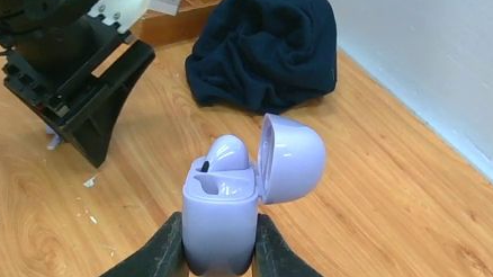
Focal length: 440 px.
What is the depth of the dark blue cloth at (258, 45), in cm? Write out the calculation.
True span ≈ 18.1 cm
Edges: (194, 45), (335, 45)
Apparent span = 335 - 194 = 141 px
Depth = focal length × true span / apparent span = 440 × 18.1 / 141 = 56.5 cm
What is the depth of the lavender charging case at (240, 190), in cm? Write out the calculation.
True span ≈ 4.8 cm
Edges: (185, 257), (297, 122)
Apparent span = √((297 - 185)² + (257 - 122)²) = 175 px
Depth = focal length × true span / apparent span = 440 × 4.8 / 175 = 12.1 cm
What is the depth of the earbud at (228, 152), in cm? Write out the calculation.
True span ≈ 1.2 cm
Edges: (207, 154), (246, 151)
Apparent span = √((246 - 207)² + (154 - 151)²) = 39 px
Depth = focal length × true span / apparent span = 440 × 1.2 / 39 = 13.5 cm
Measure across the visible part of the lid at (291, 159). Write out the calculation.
True span ≈ 2.3 cm
Edges: (291, 119), (291, 199)
Apparent span = 199 - 119 = 80 px
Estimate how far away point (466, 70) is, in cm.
61.2
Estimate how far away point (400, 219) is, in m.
0.497
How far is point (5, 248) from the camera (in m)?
0.343
